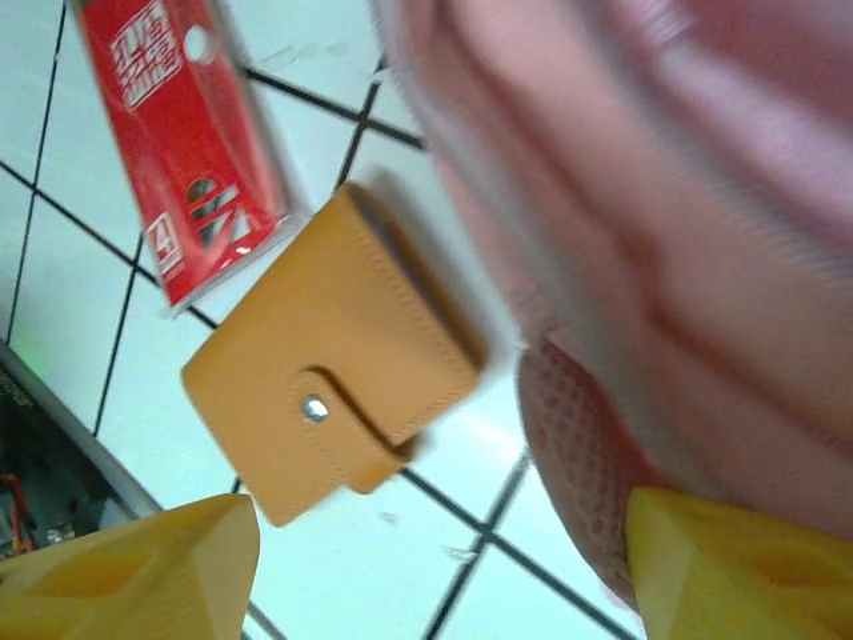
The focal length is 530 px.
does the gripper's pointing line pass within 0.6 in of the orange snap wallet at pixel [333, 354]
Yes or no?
no

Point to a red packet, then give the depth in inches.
[179, 120], 8.4 in

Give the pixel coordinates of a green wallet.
I can't answer that: there isn't a green wallet in the photo.

